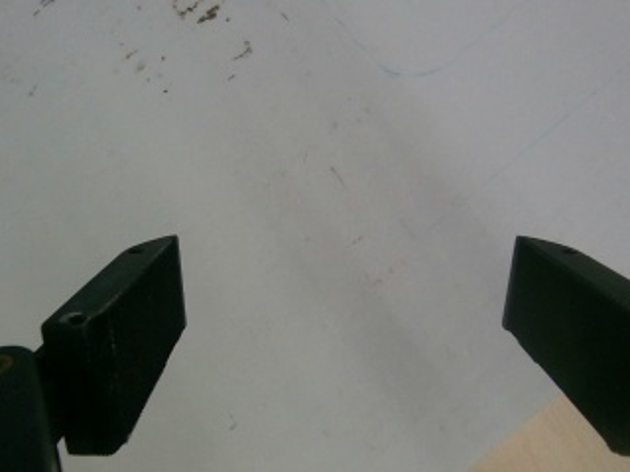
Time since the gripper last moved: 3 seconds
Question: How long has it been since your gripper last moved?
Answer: My gripper last moved 3 seconds ago.

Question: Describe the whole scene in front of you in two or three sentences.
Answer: Two dark gripper fingers reach in from the left and right over a flat, whitish surface. The surface has brown specks and scuffs near the top left and faint blue lines near the top right. A patch of light tan, wood-like material shows at the bottom right corner.

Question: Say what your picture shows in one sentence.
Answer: It shows an open pair of dark gripper fingers above a marked, whitish flat surface with nothing held between them.

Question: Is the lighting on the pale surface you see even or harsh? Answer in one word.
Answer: Even

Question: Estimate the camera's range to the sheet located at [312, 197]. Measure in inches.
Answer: 10.1

